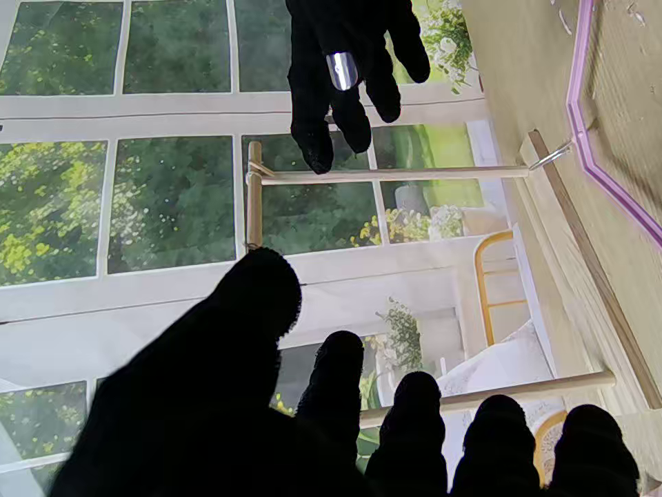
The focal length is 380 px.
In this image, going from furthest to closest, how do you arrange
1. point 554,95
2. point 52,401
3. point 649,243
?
point 52,401, point 554,95, point 649,243

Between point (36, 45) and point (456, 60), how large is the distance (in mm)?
719

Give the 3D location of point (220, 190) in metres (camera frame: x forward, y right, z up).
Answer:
(0.627, -0.174, 0.094)

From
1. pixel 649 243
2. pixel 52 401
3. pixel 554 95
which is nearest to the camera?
pixel 649 243

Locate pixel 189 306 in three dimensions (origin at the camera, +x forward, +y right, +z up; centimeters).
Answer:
(57.9, -20.5, -8.5)

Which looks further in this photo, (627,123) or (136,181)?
(136,181)

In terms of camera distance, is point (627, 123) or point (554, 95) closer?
point (627, 123)

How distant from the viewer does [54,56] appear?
0.677 m

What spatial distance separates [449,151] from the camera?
65.8cm

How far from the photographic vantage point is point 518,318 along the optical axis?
57.8 cm

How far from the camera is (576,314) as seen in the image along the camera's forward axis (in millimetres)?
350

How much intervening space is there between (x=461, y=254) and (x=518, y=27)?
1.084ft

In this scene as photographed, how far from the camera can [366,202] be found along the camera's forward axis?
631 millimetres

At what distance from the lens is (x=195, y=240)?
60.4 centimetres

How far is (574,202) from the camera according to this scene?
34.1 centimetres

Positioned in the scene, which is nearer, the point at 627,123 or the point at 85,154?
the point at 627,123

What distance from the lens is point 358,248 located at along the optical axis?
2.010 feet

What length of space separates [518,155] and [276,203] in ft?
1.207

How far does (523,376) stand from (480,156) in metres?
0.375

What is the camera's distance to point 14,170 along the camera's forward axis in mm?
615

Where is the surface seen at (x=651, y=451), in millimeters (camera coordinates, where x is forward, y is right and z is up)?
(283, 267, -170)

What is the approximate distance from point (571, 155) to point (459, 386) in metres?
0.362

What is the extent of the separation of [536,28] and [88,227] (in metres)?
0.646
